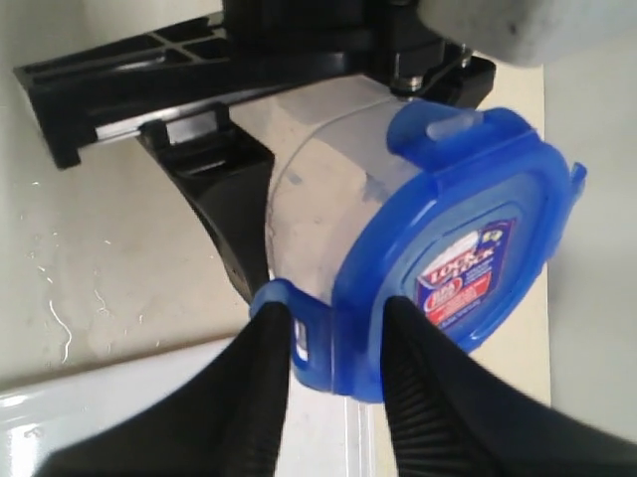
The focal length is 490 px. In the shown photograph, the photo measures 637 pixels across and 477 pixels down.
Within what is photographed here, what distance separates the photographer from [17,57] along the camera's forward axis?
207 mm

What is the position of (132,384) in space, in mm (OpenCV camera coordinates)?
(-90, 81, 242)

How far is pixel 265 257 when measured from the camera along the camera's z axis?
140mm

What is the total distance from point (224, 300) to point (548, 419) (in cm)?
22.9

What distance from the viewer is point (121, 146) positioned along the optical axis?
23.8 centimetres

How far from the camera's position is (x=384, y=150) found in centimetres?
12.1

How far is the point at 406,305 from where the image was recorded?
0.357ft

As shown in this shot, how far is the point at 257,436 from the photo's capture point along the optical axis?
2.88 inches

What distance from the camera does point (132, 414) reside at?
24.1cm

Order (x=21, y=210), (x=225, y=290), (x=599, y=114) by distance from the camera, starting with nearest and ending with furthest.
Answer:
(x=21, y=210), (x=225, y=290), (x=599, y=114)

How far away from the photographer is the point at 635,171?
0.50 metres

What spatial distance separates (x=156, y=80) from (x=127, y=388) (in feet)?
0.58

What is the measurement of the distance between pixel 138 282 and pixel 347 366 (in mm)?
155

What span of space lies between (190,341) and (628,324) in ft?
1.55

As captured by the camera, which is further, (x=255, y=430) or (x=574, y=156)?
(x=574, y=156)

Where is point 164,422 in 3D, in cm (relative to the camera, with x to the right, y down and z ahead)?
(-2.0, 2.7, 6.5)

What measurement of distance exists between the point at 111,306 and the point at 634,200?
505mm

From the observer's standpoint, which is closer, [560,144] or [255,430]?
[255,430]

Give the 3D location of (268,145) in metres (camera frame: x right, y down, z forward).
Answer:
(-0.013, -0.020, 0.132)

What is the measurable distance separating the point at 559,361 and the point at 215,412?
0.60 m

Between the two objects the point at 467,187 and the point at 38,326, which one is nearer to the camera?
the point at 467,187

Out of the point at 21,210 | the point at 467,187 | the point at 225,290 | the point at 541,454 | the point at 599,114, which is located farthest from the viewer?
the point at 599,114

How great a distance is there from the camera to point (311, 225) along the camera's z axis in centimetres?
12.4
